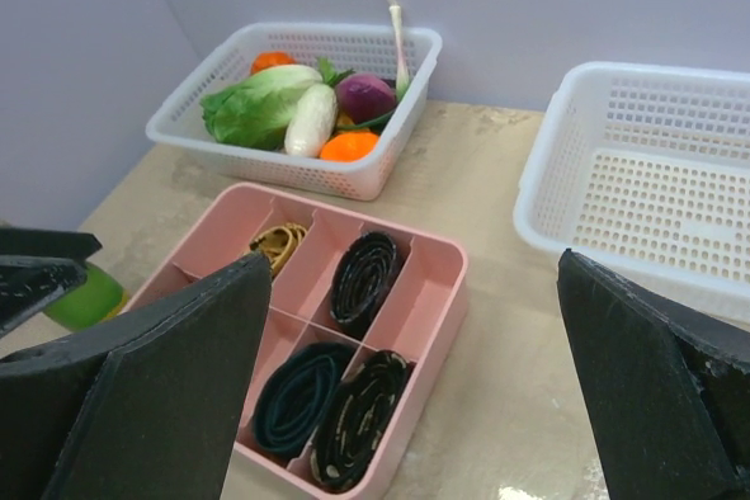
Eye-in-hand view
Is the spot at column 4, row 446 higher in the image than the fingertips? no
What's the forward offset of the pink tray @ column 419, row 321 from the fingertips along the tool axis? 0.152 m
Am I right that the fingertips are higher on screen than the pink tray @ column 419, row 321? yes
